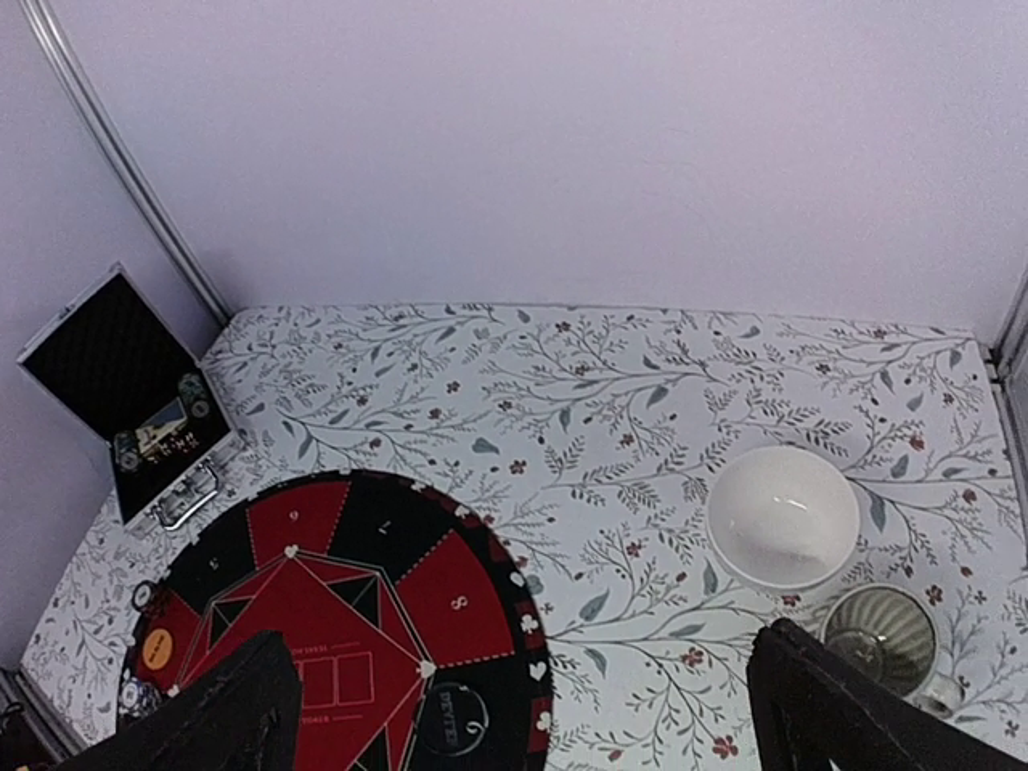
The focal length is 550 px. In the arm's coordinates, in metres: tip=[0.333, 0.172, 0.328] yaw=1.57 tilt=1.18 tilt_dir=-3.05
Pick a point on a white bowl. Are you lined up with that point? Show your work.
White bowl: at (783, 513)
Where the gripper would land if lowered straight down: (629, 746)
Error right in the image ≈ 0.144 m
Error up in the image ≈ 0.158 m
Image right, in the arm's axes = (cos(yaw), sin(yaw)) = (cos(1.57), sin(1.57)) = (0.001, 1.000)
Image up, in the arm's axes = (-sin(yaw), cos(yaw)) = (-1.000, 0.001)
Move = error right × image right + error up × image up = 0.144 × (0.001, 1.000) + 0.158 × (-1.000, 0.001) = (-0.158, 0.144) m
New position = tip + move = (0.333, 0.172) + (-0.158, 0.144) = (0.175, 0.316) m
Length of the move = √((-0.158)² + 0.144²) = 0.214 m
Lined up (within 0.02 m)? 0.214 ≥ 0.02, so no
